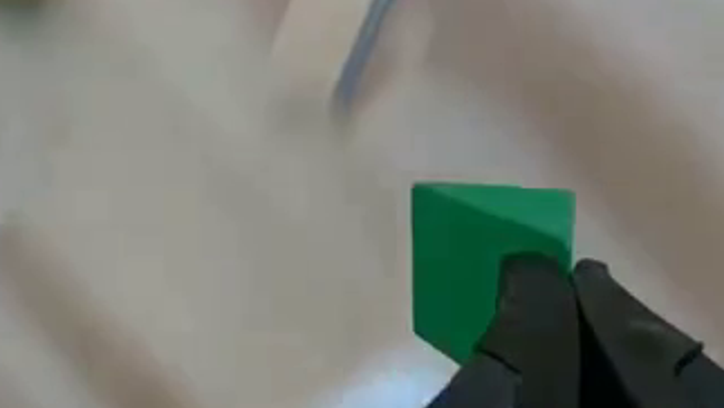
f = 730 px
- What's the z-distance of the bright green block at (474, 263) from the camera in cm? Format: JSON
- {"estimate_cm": 12.4}
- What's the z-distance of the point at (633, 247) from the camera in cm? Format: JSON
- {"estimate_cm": 22.6}
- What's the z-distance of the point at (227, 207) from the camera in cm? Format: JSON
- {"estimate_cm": 28.6}
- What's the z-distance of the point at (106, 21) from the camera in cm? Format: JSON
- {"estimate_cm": 28.4}
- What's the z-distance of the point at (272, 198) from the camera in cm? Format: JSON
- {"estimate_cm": 27.6}
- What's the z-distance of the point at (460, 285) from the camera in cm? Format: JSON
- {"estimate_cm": 12.7}
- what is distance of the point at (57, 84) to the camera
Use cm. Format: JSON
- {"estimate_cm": 30.1}
